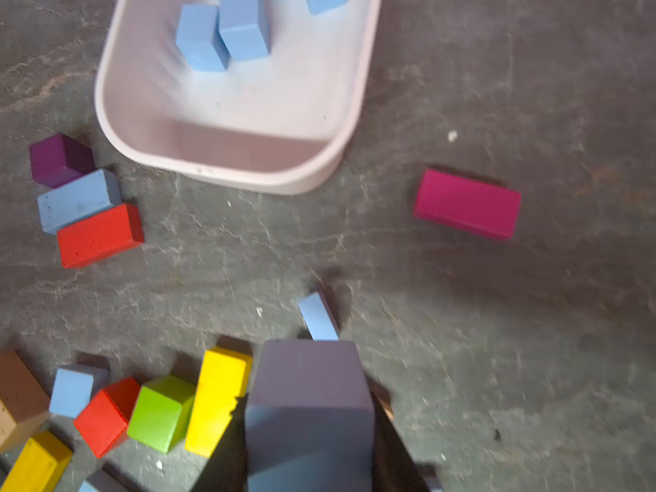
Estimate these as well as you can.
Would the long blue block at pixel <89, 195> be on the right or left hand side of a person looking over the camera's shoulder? left
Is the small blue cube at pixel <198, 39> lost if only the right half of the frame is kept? yes
